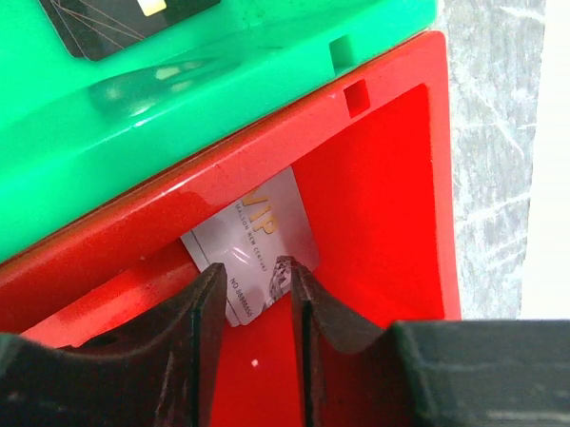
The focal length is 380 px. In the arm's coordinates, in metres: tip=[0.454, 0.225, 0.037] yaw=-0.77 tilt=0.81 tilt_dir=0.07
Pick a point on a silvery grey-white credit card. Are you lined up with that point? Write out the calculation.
Silvery grey-white credit card: at (251, 238)
Spot straight below the gripper: (237, 250)
Error right in the picture: about 0.008 m
Error up in the picture: about 0.003 m
Picture right, in the arm's axes = (cos(yaw), sin(yaw)) = (cos(-0.77), sin(-0.77)) = (0.718, -0.696)
Picture up, in the arm's axes = (-sin(yaw), cos(yaw)) = (0.696, 0.718)
Move = error right * picture right + error up * picture up = 0.008 * (0.718, -0.696) + 0.003 * (0.696, 0.718) = (0.008, -0.003) m
Target = tip + move = (0.454, 0.225) + (0.008, -0.003) = (0.462, 0.222) m
Length of the move = sqrt(0.008^2 + (-0.003)^2) = 0.009 m
Lined up (within 0.02 m)? 0.009 < 0.02, so yes
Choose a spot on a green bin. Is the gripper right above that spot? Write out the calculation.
Green bin: at (180, 105)
Spot straight below the gripper: (237, 250)
Error right in the picture: about -0.050 m
Error up in the picture: about 0.062 m
Picture right, in the arm's axes = (cos(yaw), sin(yaw)) = (cos(-0.77), sin(-0.77)) = (0.718, -0.696)
Picture up, in the arm's axes = (-sin(yaw), cos(yaw)) = (0.696, 0.718)
Move = error right * picture right + error up * picture up = -0.050 * (0.718, -0.696) + 0.062 * (0.696, 0.718) = (0.007, 0.079) m
Target = tip + move = (0.454, 0.225) + (0.007, 0.079) = (0.461, 0.304) m
Length of the move = sqrt(0.007^2 + 0.079^2) = 0.079 m
Lined up (within 0.02 m)? 0.079 >= 0.02, so no
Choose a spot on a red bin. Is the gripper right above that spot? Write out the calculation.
Red bin: at (380, 190)
Spot straight below the gripper: (237, 250)
Error right in the picture: about 0.029 m
Error up in the picture: about 0.033 m
Picture right, in the arm's axes = (cos(yaw), sin(yaw)) = (cos(-0.77), sin(-0.77)) = (0.718, -0.696)
Picture up, in the arm's axes = (-sin(yaw), cos(yaw)) = (0.696, 0.718)
Move = error right * picture right + error up * picture up = 0.029 * (0.718, -0.696) + 0.033 * (0.696, 0.718) = (0.044, 0.004) m
Target = tip + move = (0.454, 0.225) + (0.044, 0.004) = (0.498, 0.229) m
Length of the move = sqrt(0.044^2 + 0.004^2) = 0.044 m
Lined up (within 0.02 m)? 0.044 >= 0.02, so no
